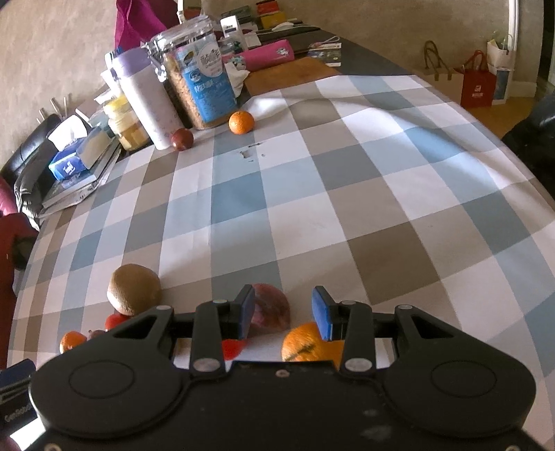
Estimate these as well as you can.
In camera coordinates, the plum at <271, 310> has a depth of 171 millimetres.
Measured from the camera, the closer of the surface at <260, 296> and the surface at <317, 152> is the surface at <260, 296>.
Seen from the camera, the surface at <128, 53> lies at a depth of 270 millimetres.
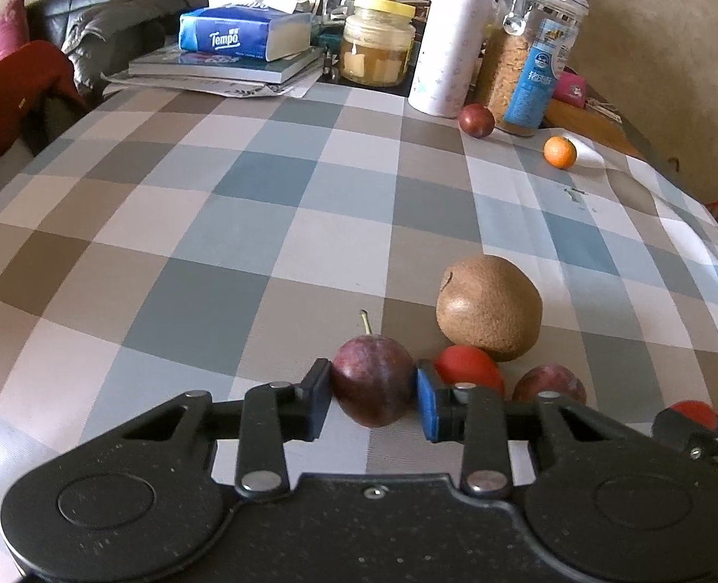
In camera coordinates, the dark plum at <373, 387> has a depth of 132 millimetres.
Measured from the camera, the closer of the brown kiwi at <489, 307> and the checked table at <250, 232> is the brown kiwi.
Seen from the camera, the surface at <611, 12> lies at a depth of 943 millimetres.
